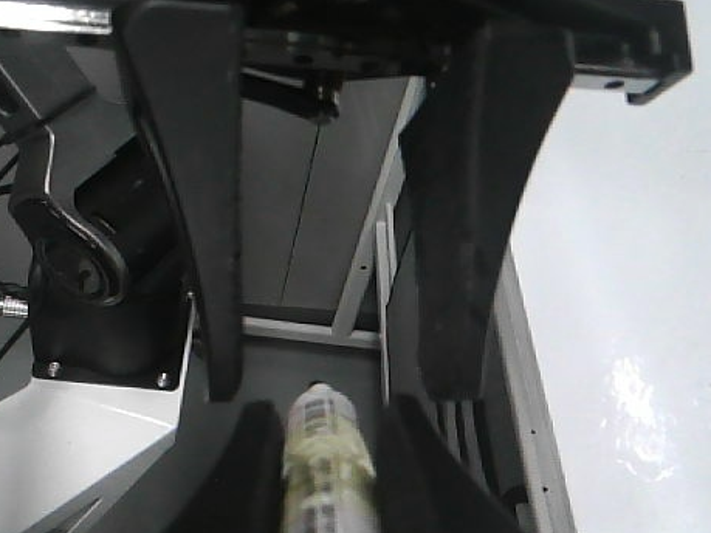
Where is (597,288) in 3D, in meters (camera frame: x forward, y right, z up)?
(0.462, 0.145, -0.013)

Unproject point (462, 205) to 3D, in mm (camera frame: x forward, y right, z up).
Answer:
(161, 23, 13)

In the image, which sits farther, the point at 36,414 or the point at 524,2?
the point at 36,414

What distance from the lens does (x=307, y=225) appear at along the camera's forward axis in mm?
1215

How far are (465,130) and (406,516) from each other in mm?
99

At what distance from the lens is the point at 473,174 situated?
160 millimetres

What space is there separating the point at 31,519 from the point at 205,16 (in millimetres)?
430

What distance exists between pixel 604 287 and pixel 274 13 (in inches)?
13.76

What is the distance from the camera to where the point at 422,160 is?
0.18 m

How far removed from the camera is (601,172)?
1.685 feet

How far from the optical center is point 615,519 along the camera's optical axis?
1.242 feet

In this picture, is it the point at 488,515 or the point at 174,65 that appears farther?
the point at 174,65

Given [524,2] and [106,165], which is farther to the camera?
[106,165]

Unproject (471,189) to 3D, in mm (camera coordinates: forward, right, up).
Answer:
(160, 24, 16)

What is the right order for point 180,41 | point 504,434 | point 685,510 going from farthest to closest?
point 504,434, point 685,510, point 180,41

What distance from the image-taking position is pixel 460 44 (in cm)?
17.0

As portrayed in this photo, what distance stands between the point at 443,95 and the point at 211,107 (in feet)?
0.19

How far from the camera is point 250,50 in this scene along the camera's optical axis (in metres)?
0.17

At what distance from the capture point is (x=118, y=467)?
0.49 metres

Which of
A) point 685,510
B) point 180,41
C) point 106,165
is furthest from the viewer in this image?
point 106,165

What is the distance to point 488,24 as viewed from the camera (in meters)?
0.16

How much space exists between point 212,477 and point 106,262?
0.34 m

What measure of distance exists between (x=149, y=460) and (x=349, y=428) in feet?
1.45
